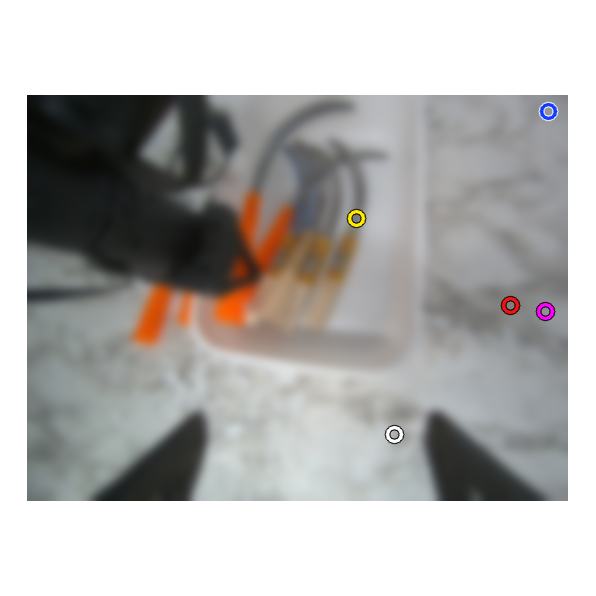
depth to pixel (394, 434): 256 mm
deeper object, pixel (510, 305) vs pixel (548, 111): pixel (548, 111)
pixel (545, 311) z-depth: 251 mm
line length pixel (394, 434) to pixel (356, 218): 257 mm
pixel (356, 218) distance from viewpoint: 313 mm
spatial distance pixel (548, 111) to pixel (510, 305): 288 mm
